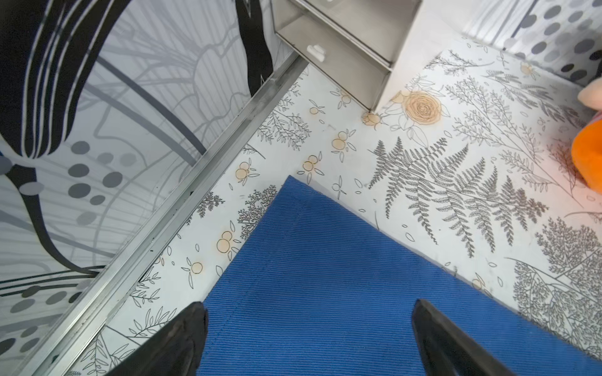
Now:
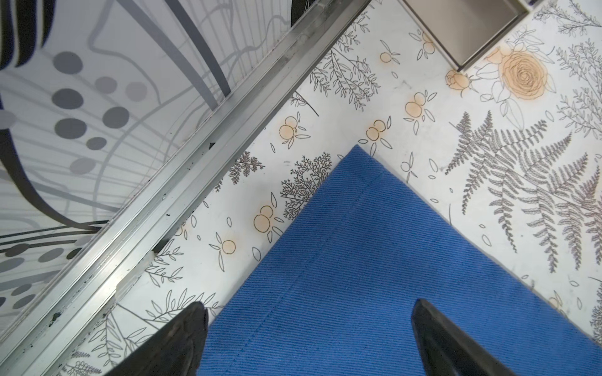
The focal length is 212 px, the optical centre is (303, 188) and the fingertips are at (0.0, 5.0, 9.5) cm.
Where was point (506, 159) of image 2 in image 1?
[417, 171]
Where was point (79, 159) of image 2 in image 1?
[84, 212]
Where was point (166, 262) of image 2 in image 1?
[146, 286]
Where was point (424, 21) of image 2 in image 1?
[338, 82]
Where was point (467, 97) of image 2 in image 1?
[379, 129]
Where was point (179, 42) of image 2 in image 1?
[158, 123]
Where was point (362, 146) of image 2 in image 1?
[298, 176]
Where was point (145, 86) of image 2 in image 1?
[134, 155]
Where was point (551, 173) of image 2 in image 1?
[457, 176]
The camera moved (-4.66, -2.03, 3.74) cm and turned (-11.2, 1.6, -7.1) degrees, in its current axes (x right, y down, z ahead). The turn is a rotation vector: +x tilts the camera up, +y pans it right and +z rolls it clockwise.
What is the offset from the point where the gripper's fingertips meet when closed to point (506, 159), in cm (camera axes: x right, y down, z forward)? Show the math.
Same point in image 1: (417, 171)
Lens distortion: small
Without the rotation = (417, 171) rotated by (11.2, -1.6, 7.1) degrees = (416, 143)
Shift in x = 416 − 506 = -90 px
Pixels from centre = 416 − 303 = 113 px
Depth = (focal length × move right − pixels from centre × move ahead) / shift = (212 × (-4.66) − 113 × 3.74) / (-90) = (-987.92 − 422.62) / (-90) = -1410.54 / (-90) = 15.7 cm
Right of the camera = (x − centre x) × depth / focal length = (506 − 303) × 15.7 / 212 = 15.0 cm
Down from the camera = (y − centre y) × depth / focal length = (159 − 188) × 15.7 / 212 = -2.1 cm
Offset = (right, down, depth) − fingertips = (15.0, -2.1, 15.7) − (0.0, 5.0, 9.5) = (15.0, -7.1, 6.2) cm
Is that point where the fingertips would close? no
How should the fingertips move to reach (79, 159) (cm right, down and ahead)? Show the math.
Same point in image 1: (84, 212)
Lens distortion: small, but non-square pixels can throw off triangulation
Depth by eye ≈ 12.5 cm
Right of the camera = (x − centre x) × depth / focal length = (79 − 303) × 12.5 / 212 = -13.2 cm
Down from the camera = (y − centre y) × depth / focal length = (159 − 188) × 12.5 / 212 = -1.7 cm
Offset = (right, down, depth) − fingertips = (-13.2, -1.7, 12.5) − (0.0, 5.0, 9.5) = (-13.2, -6.7, 3.0) cm
Is that point where the fingertips would close? no
